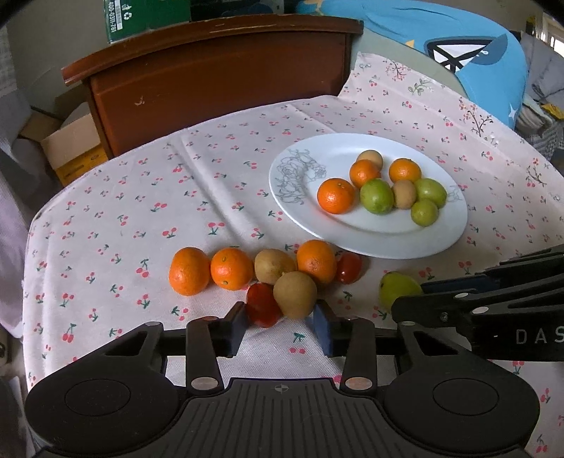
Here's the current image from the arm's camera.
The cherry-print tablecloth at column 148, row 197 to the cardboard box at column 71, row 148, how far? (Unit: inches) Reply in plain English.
Taking depth into account, the cherry-print tablecloth at column 148, row 197 and the cardboard box at column 71, row 148 are 11.6 inches apart.
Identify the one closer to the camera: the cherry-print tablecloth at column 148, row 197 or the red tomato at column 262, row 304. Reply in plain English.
Between the cherry-print tablecloth at column 148, row 197 and the red tomato at column 262, row 304, the one closer to the camera is the red tomato.
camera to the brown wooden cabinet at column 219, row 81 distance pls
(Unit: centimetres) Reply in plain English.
The estimated depth of the brown wooden cabinet at column 219, row 81 from the camera is 32.7 centimetres.
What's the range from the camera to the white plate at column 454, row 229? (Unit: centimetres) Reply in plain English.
The camera is separated from the white plate at column 454, row 229 by 19.4 centimetres.
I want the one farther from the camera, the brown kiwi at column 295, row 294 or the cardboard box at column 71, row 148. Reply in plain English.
Between the brown kiwi at column 295, row 294 and the cardboard box at column 71, row 148, the more distant from the lens is the cardboard box.
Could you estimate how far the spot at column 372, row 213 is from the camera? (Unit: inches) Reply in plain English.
The spot at column 372, row 213 sits 8.4 inches from the camera.
